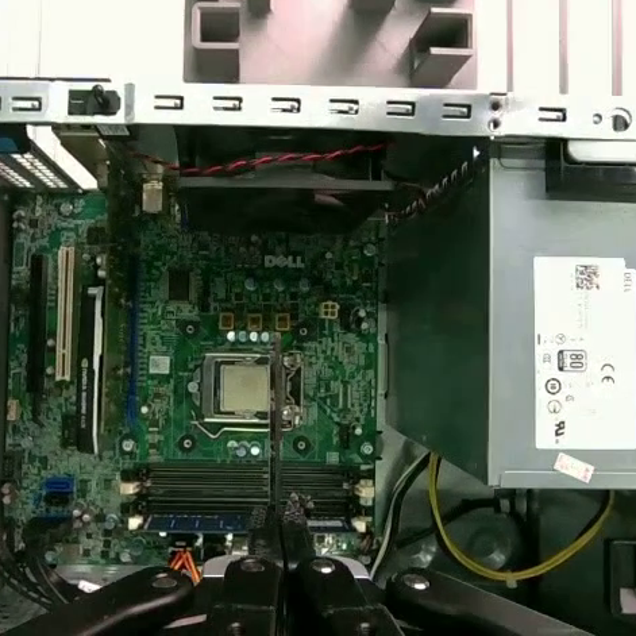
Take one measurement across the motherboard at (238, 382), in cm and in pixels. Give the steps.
Physical size: about 24.5 cm
Endpoints: (9, 372), (380, 389)
Apparent size = sqrt((380 - 9)^2 + (389 - 372)^2) = 371 px
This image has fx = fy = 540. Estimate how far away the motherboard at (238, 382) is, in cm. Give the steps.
Distance = focal length * physical size / apparent size = 540 * 24.5 / 371 = 35.7 cm
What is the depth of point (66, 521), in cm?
33.2
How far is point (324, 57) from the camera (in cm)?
37.2
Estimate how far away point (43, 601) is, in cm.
28.8
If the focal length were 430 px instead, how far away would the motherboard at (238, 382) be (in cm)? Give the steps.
Distance = focal length * physical size / apparent size = 430 * 24.5 / 371 = 28.4 cm
